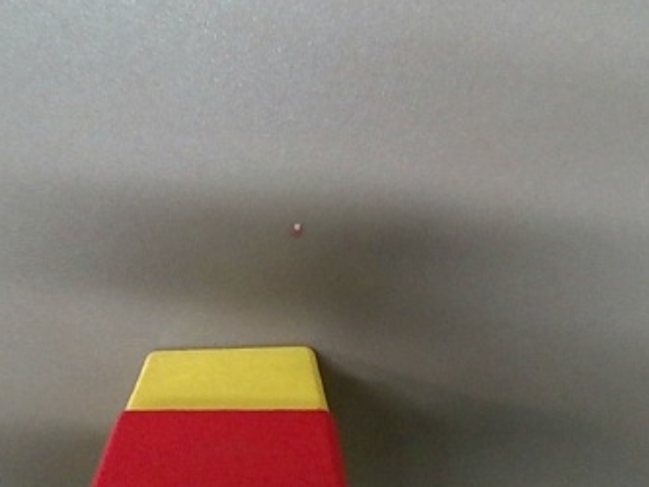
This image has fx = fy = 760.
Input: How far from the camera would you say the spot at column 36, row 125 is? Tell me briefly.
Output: The camera is 20.5 centimeters from the spot at column 36, row 125.
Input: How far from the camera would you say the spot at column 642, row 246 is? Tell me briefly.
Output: That's 23.0 centimeters.
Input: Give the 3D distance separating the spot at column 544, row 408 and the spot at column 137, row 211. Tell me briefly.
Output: About 13.7 centimeters.
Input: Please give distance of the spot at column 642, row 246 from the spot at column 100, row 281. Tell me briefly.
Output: Around 16.0 centimeters.
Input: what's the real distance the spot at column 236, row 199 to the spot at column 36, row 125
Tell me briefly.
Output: Approximately 6.0 centimeters.
